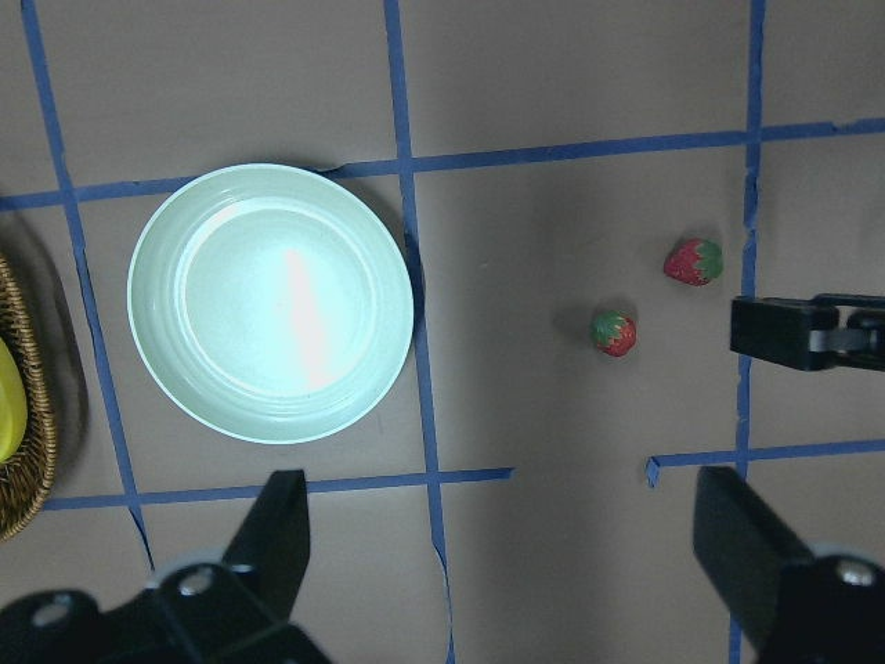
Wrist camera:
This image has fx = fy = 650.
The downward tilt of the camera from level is 76°.
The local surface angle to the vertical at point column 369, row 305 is 76°.
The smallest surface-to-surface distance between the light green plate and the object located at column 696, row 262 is 7 inches.
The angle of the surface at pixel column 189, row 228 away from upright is 68°.
